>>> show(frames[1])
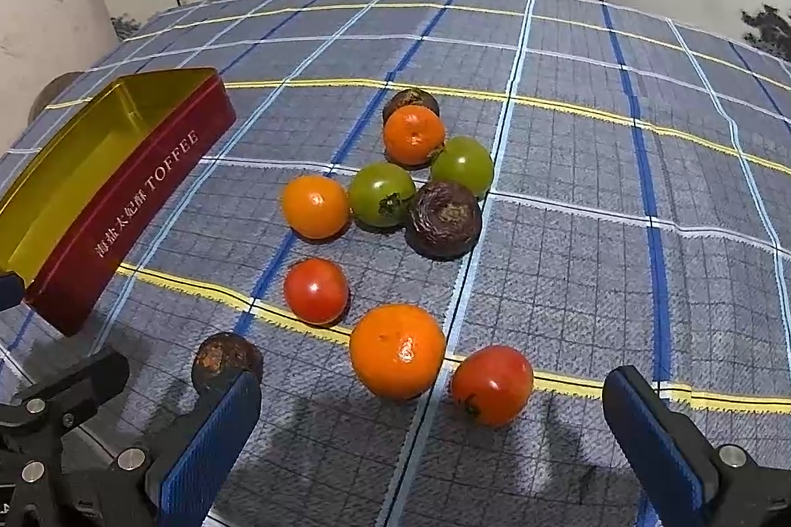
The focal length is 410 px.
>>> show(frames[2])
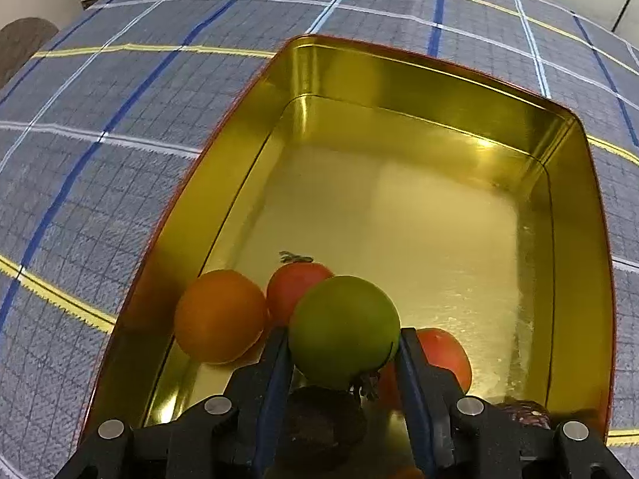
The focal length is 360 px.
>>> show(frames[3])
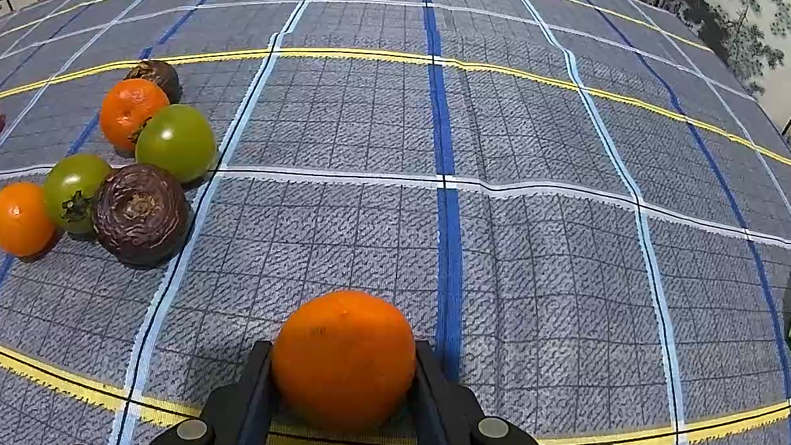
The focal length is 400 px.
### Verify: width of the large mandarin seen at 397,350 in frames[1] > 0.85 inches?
yes

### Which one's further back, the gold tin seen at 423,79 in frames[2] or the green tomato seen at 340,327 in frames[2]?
gold tin

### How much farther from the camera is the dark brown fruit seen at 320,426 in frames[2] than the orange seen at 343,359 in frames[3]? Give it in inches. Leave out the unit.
0.8

